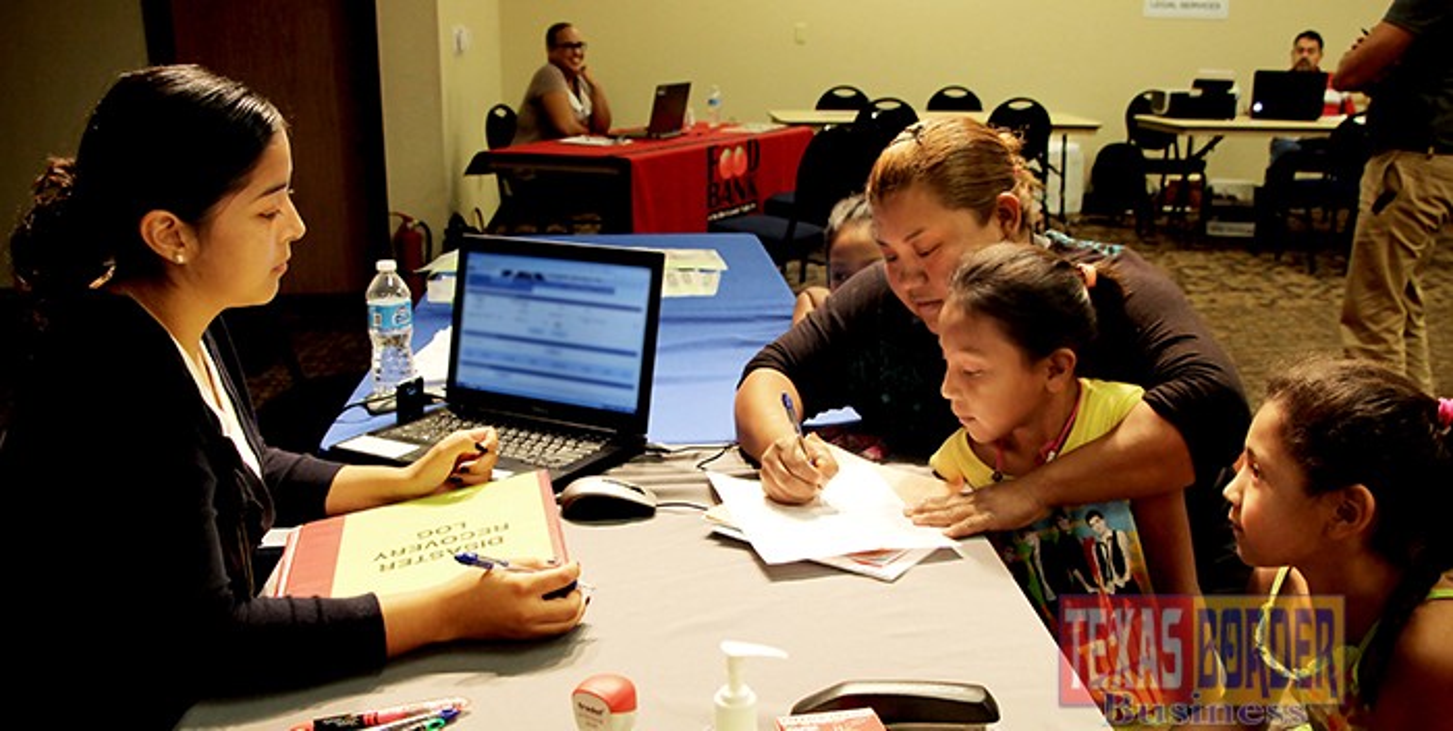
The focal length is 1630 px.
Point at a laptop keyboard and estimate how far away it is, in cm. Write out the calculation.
Location: (509, 439)
Opposite edges: (380, 435), (598, 449)
Size in the image = sqrt((598 - 380)^2 + (449 - 435)^2) = 218 px
Actual size ≈ 26.3 cm
Distance from the camera = focal length * actual size / size in the image = 1630 * 26.3 / 218 = 196.6 cm
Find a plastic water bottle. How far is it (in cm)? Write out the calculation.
Location: (391, 329)
Opposite edges: (387, 260), (391, 395)
Size in the image = sqrt((391 - 387)^2 + (395 - 260)^2) = 135 px
Actual size ≈ 20.1 cm
Distance from the camera = focal length * actual size / size in the image = 1630 * 20.1 / 135 = 242.7 cm
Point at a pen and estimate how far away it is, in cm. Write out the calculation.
Location: (513, 567)
Opposite edges: (455, 555), (592, 590)
Size in the image = sqrt((592 - 455)^2 + (590 - 555)^2) = 141 px
Actual size ≈ 12.8 cm
Distance from the camera = focal length * actual size / size in the image = 1630 * 12.8 / 141 = 148.0 cm
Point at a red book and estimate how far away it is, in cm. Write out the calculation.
Location: (422, 538)
Opposite edges: (272, 576), (557, 509)
Size in the image = sqrt((557 - 272)^2 + (576 - 509)^2) = 293 px
Actual size ≈ 29.0 cm
Distance from the camera = focal length * actual size / size in the image = 1630 * 29.0 / 293 = 161.3 cm
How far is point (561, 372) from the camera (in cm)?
202.6
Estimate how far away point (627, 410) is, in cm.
198.7
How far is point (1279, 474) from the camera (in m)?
1.571
